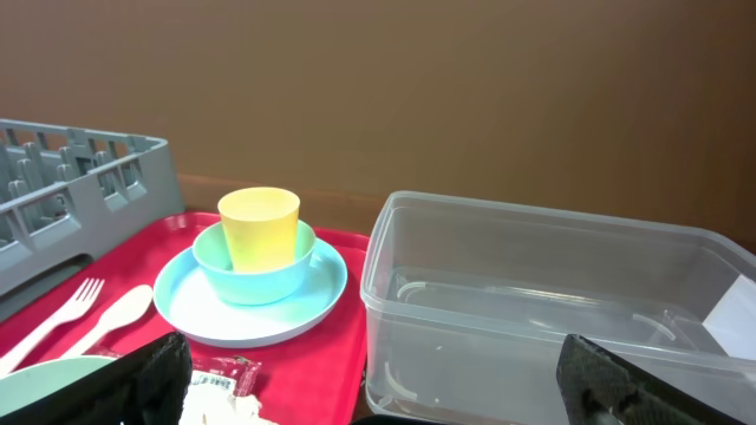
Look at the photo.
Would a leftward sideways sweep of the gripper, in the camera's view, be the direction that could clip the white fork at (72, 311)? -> yes
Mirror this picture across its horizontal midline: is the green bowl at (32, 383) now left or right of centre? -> left
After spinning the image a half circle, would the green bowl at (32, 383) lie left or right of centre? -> right
